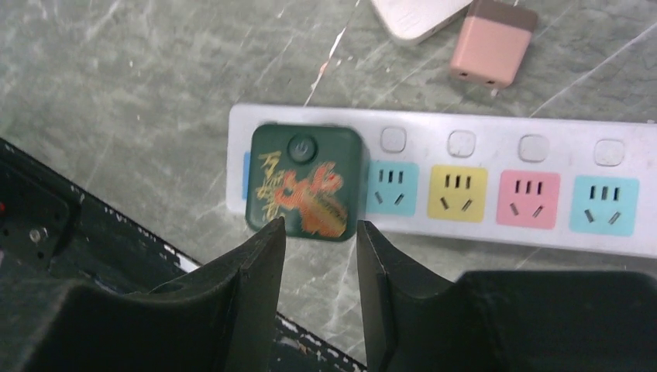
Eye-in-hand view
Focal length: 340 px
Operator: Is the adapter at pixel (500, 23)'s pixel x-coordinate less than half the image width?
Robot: no
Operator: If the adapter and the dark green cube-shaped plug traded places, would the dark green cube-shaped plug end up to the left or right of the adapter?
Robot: right
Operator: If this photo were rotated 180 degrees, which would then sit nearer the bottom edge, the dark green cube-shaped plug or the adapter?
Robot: the adapter
